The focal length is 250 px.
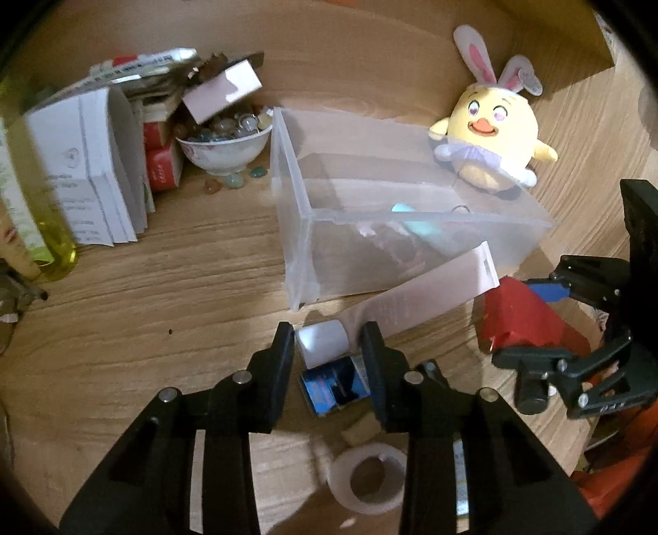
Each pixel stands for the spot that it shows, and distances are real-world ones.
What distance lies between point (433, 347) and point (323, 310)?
0.263 feet

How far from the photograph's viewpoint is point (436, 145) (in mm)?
263

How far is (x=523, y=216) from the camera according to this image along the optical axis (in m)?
0.21

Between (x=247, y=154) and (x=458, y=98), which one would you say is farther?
(x=458, y=98)

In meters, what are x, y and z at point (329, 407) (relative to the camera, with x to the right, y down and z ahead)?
(0.001, 0.074, 0.117)

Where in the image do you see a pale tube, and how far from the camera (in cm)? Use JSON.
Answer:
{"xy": [415, 294], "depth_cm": 13.8}

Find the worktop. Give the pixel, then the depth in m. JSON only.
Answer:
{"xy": [165, 287], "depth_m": 0.151}

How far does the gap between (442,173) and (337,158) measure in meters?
0.15

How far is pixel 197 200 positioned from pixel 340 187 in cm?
14.8

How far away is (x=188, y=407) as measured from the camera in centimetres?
6.5

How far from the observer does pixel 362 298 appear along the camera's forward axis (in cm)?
17.5

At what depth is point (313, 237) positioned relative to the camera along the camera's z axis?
0.364 feet

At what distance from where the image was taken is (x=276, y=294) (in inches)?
6.50

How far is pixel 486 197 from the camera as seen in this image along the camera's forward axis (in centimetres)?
26.6

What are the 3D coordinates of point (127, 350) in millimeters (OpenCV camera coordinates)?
(-127, 54, 116)

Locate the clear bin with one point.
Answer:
[411, 230]

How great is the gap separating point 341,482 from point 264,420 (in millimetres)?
56

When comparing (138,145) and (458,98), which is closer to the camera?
(138,145)

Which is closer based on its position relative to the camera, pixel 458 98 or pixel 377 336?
pixel 377 336

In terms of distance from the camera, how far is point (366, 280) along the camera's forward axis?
0.16 meters
